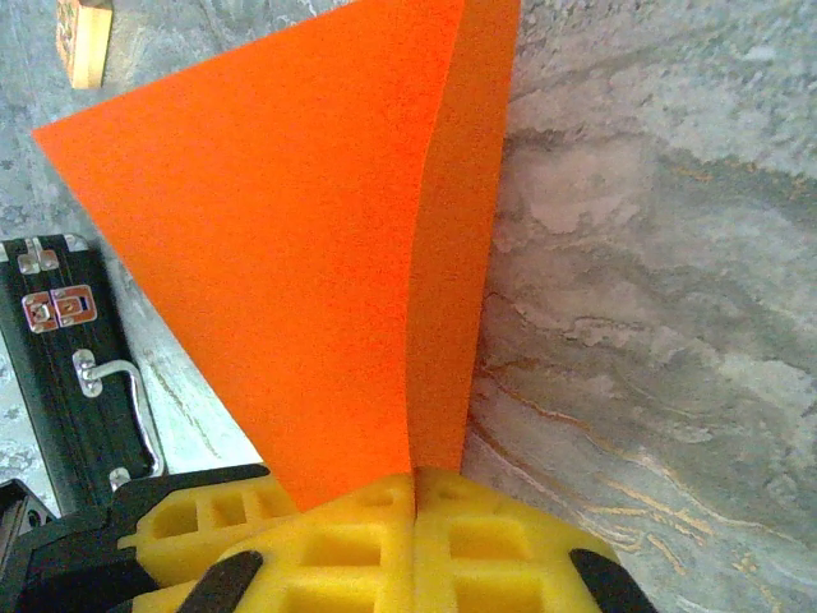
Operator: left/right distance from the fingertips to the paper at <294, 243>
Roughly is fine.
Robot: left 3 cm
Operator: Robot, how far forward along the gripper's pointing direction is the paper at <294, 243> from your fingertips? Roughly is fine.
Robot: ~4 cm
